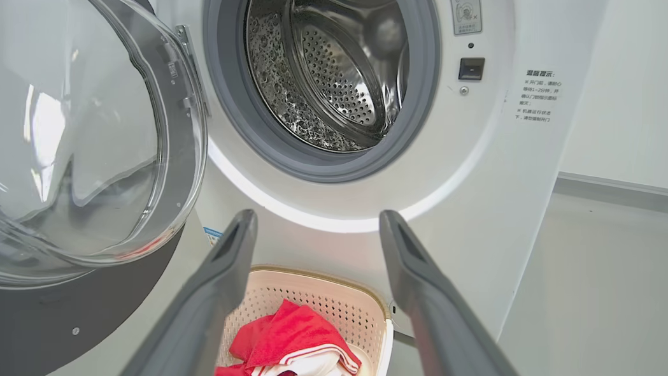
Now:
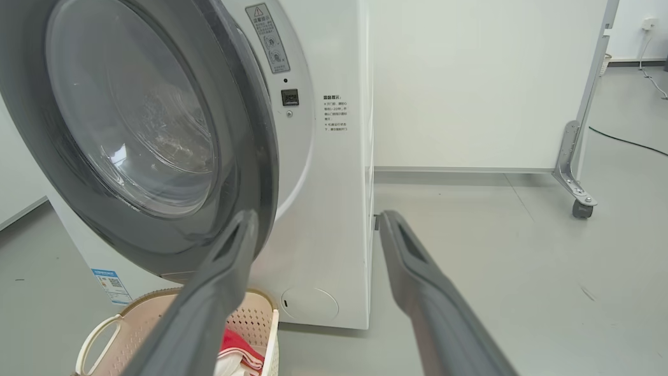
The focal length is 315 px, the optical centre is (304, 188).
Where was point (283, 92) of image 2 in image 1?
[463, 60]
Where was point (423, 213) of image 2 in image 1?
[566, 232]
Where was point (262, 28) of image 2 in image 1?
out of view
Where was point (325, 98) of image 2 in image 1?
[529, 74]
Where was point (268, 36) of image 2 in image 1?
out of view
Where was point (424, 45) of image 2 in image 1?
[615, 20]
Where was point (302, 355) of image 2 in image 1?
[403, 369]
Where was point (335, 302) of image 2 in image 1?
hidden
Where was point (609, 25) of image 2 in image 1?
out of view
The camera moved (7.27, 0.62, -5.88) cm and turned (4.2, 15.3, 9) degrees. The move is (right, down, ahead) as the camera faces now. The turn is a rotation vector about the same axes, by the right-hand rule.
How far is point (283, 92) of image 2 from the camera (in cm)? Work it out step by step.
Match in image 1: (463, 60)
Lens distortion: small
With the camera's turn undone = (463, 60) rotated by (-4.2, -15.3, -9) degrees = (348, 81)
Disparity in x = 348 - 283 = 65 px
Pixels from centre = 348 - 304 = 44 px
Depth = (focal length * move right - pixels from centre * move ahead) / disparity = (315 * 7.27 - 44 * (-5.88)) / 65 = (2290.05 - (-258.72)) / 65 = 2548.77 / 65 = 39.2 cm
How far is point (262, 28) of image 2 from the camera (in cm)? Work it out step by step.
Match in image 1: out of view, so can't triangulate
Estimated depth: about 35.0 cm
